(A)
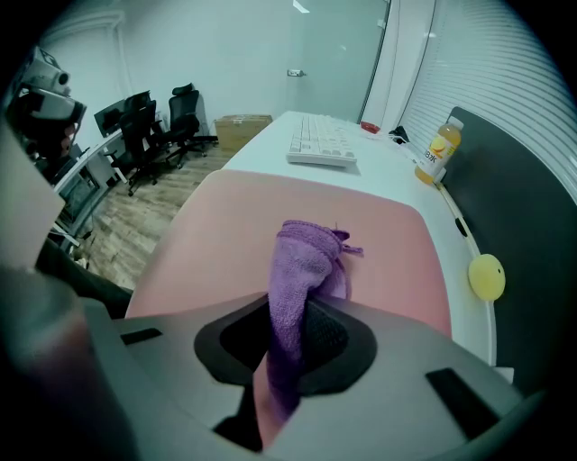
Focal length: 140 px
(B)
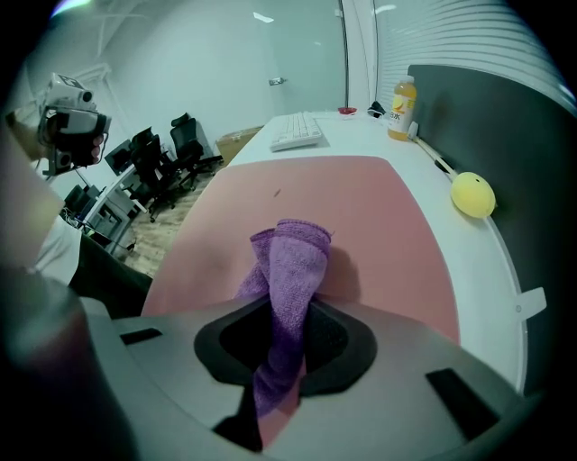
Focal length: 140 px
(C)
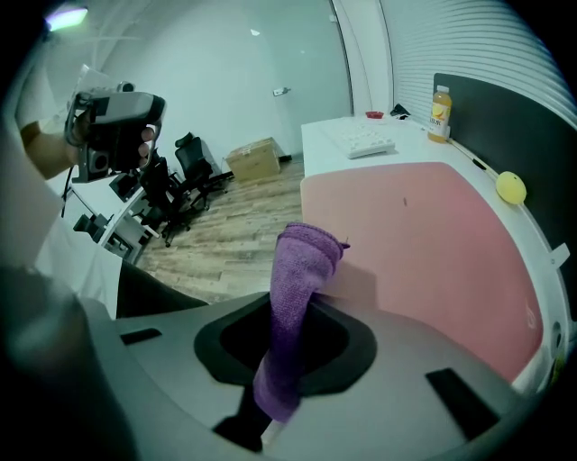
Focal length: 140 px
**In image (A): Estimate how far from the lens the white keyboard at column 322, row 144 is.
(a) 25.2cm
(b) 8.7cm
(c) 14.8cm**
a

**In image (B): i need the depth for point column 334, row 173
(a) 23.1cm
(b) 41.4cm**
a

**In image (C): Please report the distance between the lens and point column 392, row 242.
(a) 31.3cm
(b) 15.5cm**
b

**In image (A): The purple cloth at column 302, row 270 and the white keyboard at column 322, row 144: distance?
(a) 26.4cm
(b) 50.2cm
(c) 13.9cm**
a

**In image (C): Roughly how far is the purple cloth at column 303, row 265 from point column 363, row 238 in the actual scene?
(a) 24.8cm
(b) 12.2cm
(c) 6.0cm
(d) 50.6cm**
b

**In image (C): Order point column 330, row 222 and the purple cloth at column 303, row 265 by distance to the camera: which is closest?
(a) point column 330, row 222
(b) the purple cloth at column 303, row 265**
b

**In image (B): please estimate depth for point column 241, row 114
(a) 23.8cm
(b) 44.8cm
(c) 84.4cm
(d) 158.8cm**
d

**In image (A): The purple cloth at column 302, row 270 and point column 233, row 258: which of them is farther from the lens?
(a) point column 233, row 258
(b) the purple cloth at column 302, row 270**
a

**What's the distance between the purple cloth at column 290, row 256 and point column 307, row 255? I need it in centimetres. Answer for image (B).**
1.3cm

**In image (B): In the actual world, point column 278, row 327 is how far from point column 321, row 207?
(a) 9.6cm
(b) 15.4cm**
b

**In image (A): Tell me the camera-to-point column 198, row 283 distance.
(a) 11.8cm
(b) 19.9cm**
a

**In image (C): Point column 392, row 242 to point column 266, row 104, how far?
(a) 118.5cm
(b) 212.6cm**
b

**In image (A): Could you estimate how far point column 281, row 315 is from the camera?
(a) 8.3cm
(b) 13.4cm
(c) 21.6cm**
a

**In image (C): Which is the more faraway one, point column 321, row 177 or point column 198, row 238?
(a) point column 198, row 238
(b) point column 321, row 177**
a

